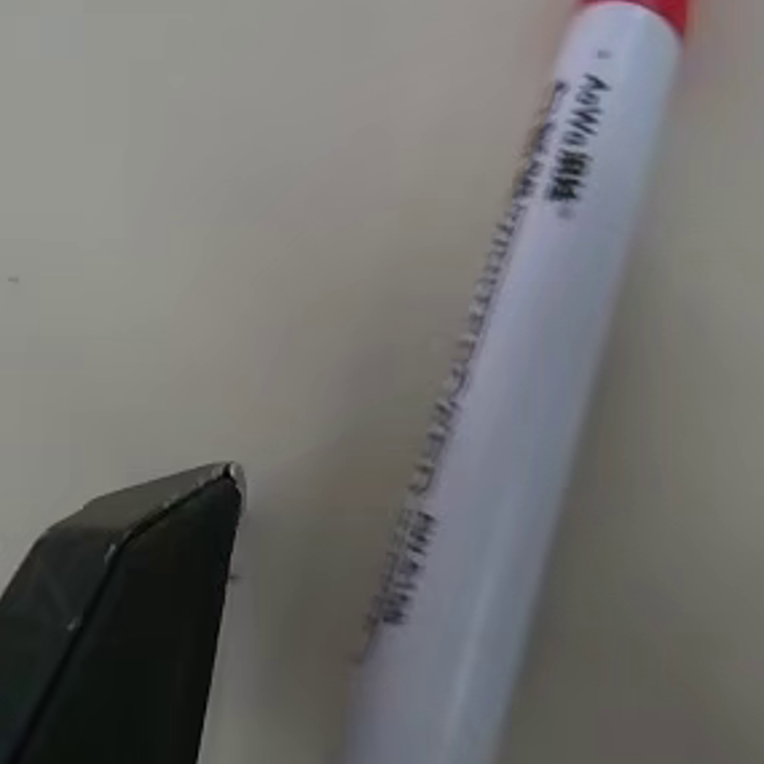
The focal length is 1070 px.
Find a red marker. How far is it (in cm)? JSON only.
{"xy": [529, 379], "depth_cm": 9.7}
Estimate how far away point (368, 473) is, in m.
0.104
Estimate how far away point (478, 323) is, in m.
0.101
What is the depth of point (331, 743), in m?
0.095
